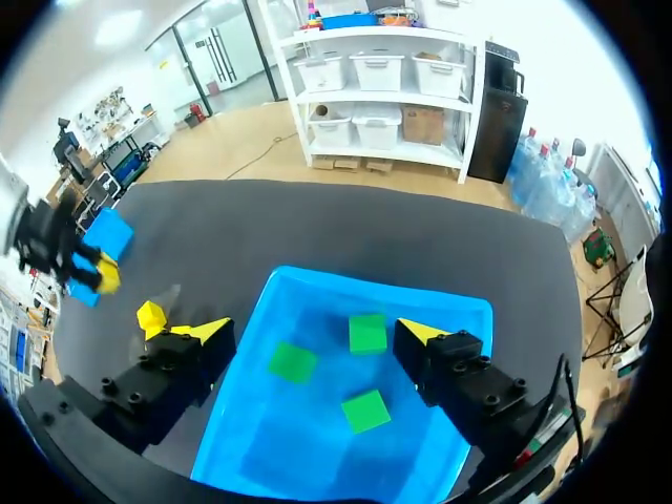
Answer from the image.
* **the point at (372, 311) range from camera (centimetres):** 18
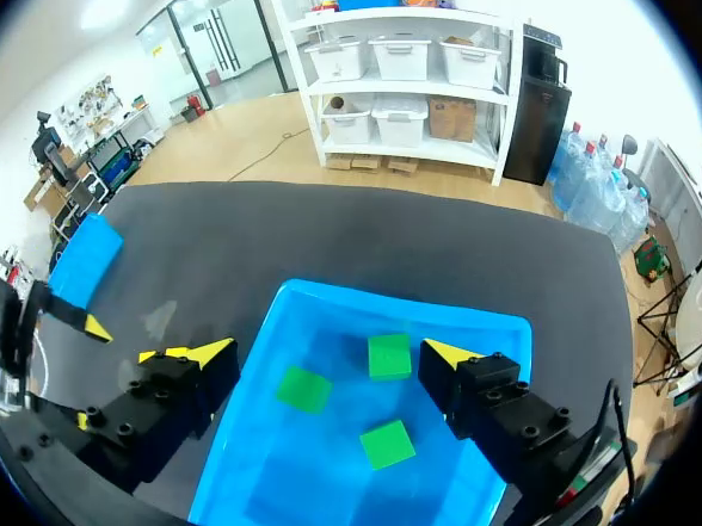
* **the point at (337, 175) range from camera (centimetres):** 147
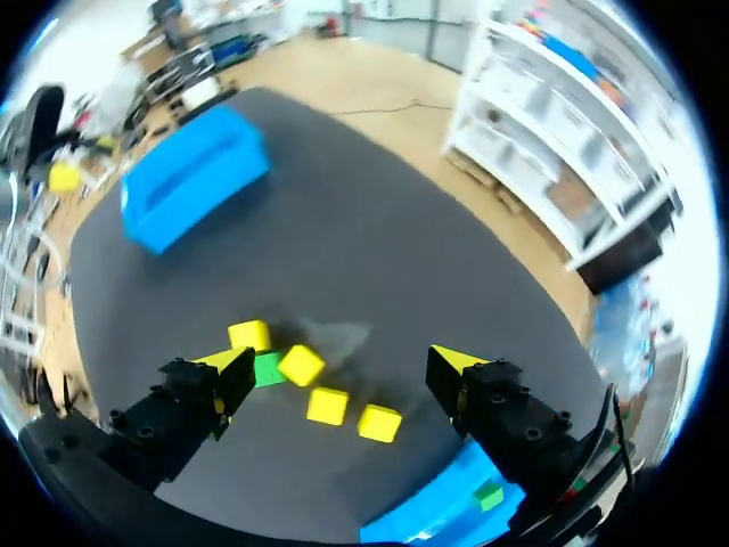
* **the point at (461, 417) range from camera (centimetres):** 7
